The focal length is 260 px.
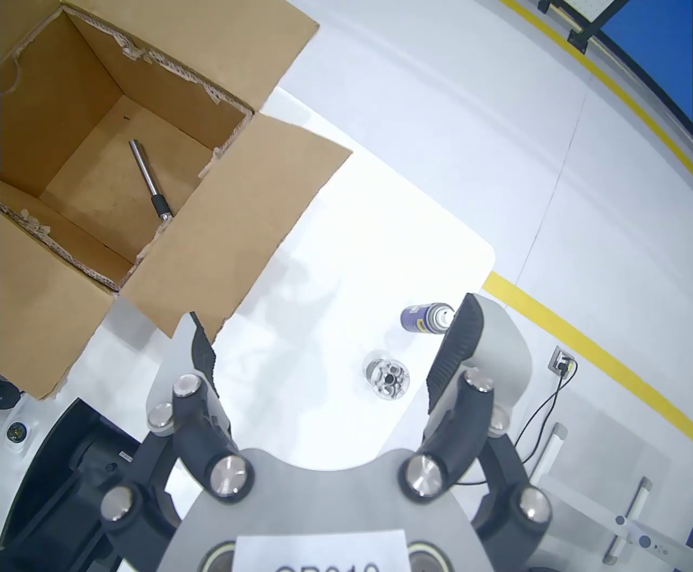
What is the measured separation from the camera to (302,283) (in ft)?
1.368

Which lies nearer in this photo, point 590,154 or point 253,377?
point 253,377

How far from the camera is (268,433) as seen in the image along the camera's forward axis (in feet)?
1.278

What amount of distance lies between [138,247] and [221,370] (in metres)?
0.220

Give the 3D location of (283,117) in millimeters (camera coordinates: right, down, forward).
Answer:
(-99, -286, 438)

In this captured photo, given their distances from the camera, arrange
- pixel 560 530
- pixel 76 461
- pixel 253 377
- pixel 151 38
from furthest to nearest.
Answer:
1. pixel 560 530
2. pixel 76 461
3. pixel 253 377
4. pixel 151 38

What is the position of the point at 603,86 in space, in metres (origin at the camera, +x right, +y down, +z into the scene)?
(1.564, -1.191, 1.368)

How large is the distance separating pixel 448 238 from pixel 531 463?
1.167 m

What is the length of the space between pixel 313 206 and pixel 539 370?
122.0cm

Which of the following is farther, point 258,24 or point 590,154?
point 590,154

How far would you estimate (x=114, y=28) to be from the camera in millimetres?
258

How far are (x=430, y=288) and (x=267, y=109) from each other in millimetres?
414

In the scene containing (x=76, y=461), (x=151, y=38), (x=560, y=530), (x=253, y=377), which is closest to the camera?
(x=151, y=38)

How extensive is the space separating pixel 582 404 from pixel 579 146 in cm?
129.5

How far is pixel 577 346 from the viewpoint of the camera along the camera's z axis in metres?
1.139

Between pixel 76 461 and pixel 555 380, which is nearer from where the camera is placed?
pixel 76 461

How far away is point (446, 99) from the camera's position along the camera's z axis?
1.204m

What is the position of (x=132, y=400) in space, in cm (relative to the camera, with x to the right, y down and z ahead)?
(-30.2, 16.6, 36.8)

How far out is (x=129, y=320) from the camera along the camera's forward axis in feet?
1.234

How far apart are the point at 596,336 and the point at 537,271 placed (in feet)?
1.406

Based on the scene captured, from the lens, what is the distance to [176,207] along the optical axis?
0.391 m

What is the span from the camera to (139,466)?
0.069 m

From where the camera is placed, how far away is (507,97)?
125.8 centimetres
